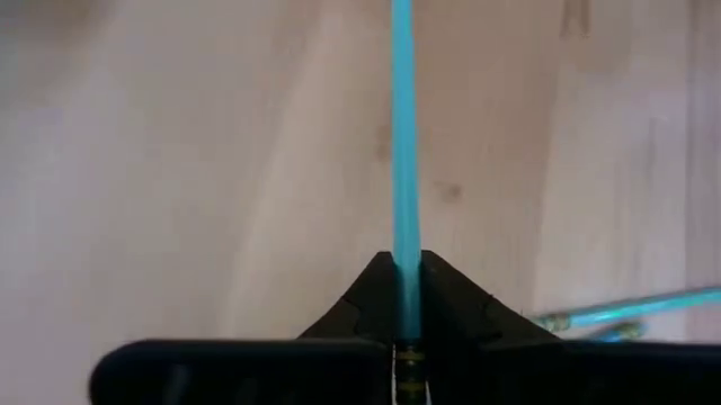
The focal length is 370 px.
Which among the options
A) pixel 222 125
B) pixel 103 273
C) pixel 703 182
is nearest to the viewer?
pixel 103 273

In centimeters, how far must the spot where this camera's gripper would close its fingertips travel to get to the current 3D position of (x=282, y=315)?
7.1

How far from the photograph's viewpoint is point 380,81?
191 mm

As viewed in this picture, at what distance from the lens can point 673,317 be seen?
0.197 m

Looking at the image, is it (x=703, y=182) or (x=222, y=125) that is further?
(x=703, y=182)

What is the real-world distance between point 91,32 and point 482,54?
199mm

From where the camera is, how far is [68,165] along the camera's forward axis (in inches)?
6.01

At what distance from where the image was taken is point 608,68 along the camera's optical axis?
0.227m

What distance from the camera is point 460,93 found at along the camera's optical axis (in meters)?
0.200

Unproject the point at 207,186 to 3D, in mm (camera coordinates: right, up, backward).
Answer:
(-70, 9, -163)

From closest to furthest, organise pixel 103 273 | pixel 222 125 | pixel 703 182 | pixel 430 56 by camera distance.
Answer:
1. pixel 103 273
2. pixel 222 125
3. pixel 430 56
4. pixel 703 182

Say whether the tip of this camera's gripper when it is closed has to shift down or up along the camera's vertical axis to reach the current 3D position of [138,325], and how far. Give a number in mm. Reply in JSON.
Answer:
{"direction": "down", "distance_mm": 29}

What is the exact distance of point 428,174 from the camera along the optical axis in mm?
185

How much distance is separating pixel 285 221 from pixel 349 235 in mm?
30

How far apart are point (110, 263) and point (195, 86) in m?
0.087

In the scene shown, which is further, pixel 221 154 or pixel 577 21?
pixel 577 21

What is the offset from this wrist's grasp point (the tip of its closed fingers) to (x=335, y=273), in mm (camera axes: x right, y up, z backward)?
(-23, -12, -56)

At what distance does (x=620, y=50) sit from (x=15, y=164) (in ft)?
1.087

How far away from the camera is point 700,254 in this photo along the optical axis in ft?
0.689

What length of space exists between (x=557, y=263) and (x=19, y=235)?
243 millimetres

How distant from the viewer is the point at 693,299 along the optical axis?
201mm

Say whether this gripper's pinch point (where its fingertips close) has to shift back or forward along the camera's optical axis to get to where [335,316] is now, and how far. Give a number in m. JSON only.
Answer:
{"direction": "back", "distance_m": 0.043}

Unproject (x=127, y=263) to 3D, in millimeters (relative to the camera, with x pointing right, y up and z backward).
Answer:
(-97, -24, -149)

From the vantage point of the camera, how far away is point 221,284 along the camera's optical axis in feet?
0.508

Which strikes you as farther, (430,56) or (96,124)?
(430,56)

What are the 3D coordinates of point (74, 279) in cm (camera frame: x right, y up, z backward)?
(-11.5, -2.9, -14.4)
